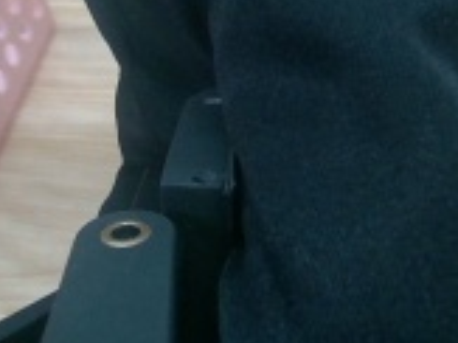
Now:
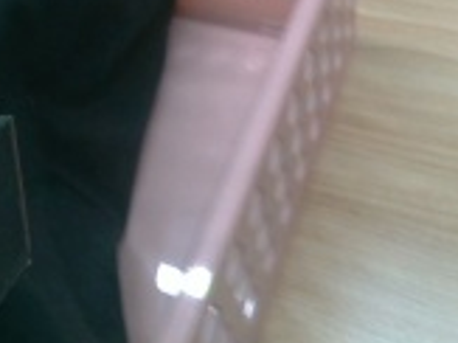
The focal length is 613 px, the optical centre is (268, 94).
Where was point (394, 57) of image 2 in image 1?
[88, 32]
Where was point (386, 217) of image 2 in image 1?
[68, 144]
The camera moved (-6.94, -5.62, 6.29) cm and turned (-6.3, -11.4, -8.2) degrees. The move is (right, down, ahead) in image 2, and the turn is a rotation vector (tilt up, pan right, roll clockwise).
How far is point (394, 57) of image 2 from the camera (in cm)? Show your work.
Same point in image 1: (88, 32)
Lens distortion: small
With the camera's turn undone = (88, 32) rotated by (6.3, 11.4, 8.2) degrees = (227, -50)
Parallax in x = 227 - 394 = -167 px
Pixels from centre = 227 - 268 = -41 px
Depth = (focal length * move right - pixels from centre * move ahead) / parallax = (613 * (-6.94) - (-41) * 6.29) / (-167) = (-4254.22 - (-257.89)) / (-167) = -3996.33 / (-167) = 23.9 cm
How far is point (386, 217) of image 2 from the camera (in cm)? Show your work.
Same point in image 1: (68, 144)
Lens distortion: small
With the camera's turn undone = (68, 144) rotated by (6.3, 11.4, 8.2) degrees = (196, 57)
Parallax in x = 196 - 386 = -190 px
Pixels from centre = 196 - 268 = -72 px
Depth = (focal length * move right - pixels from centre * move ahead) / parallax = (613 * (-6.94) - (-72) * 6.29) / (-190) = (-4254.22 - (-452.88)) / (-190) = -3801.34 / (-190) = 20.0 cm
